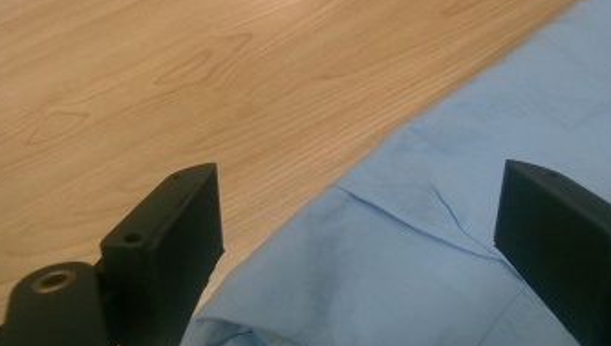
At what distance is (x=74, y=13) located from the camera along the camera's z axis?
0.24 metres

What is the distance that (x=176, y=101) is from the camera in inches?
8.35

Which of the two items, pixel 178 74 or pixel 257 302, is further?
pixel 178 74

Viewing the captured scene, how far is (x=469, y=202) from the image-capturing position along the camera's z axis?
18.1 cm

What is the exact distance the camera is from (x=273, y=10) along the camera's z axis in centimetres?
23.9

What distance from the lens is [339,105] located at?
0.690 feet

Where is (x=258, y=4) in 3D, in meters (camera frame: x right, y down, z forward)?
(-0.028, -0.104, 0.241)

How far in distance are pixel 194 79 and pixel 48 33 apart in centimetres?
9.6

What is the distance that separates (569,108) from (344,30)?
0.431ft

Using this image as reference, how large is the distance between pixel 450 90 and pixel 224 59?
0.419ft

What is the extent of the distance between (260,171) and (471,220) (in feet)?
0.33

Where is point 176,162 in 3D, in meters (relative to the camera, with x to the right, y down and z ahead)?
(-0.063, -0.006, 0.197)

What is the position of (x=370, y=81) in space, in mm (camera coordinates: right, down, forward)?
(36, -51, 217)

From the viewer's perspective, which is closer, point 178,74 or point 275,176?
point 275,176

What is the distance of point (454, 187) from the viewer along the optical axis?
0.600ft

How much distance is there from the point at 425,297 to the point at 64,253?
0.514ft

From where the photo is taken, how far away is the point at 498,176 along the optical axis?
186 mm

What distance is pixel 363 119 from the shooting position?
20.7 centimetres

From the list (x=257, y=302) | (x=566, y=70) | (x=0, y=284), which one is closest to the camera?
(x=257, y=302)

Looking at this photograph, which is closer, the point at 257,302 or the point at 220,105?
the point at 257,302

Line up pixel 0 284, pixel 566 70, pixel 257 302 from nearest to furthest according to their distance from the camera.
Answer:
1. pixel 257 302
2. pixel 0 284
3. pixel 566 70

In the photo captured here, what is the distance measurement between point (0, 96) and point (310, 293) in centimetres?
19.6

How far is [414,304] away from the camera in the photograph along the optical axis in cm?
15.7
